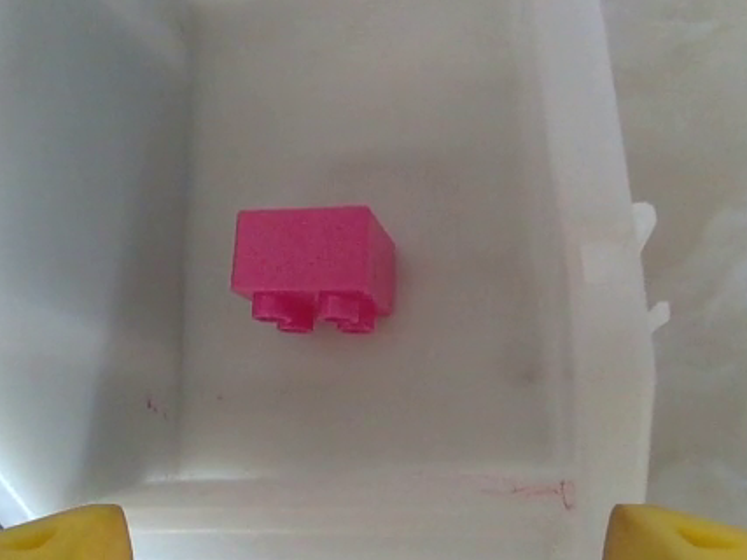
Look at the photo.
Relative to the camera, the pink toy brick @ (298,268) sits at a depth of 15 cm.
